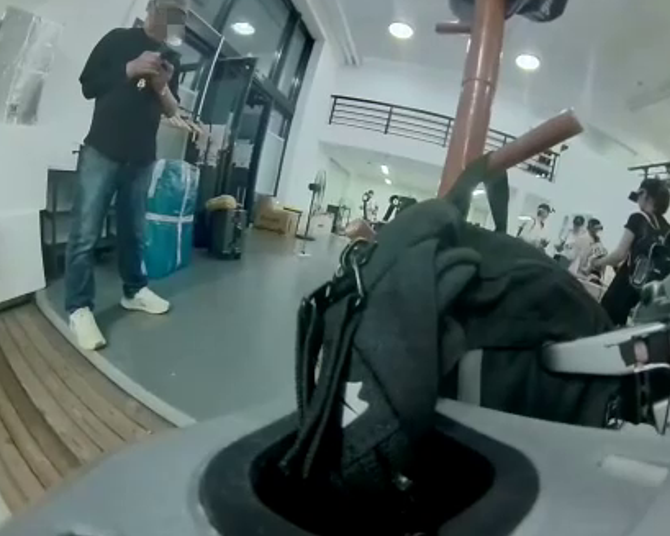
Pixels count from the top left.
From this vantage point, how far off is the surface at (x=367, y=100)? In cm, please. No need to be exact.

Maybe 539 cm.

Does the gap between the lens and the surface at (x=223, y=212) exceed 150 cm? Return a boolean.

True

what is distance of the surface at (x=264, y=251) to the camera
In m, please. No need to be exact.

I'd estimate 3.29 m.

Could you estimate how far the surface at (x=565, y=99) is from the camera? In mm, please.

The surface at (x=565, y=99) sits about 3489 mm away.

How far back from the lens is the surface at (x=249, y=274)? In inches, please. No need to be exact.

I'd estimate 93 in.

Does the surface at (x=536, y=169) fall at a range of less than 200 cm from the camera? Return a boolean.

False

